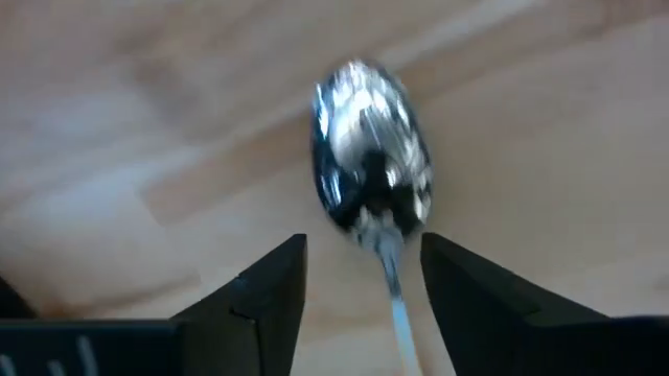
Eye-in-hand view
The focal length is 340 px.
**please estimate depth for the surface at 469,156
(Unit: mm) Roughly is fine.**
approx. 111mm

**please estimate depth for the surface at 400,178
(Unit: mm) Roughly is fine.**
approx. 97mm

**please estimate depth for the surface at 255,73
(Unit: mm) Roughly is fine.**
approx. 102mm

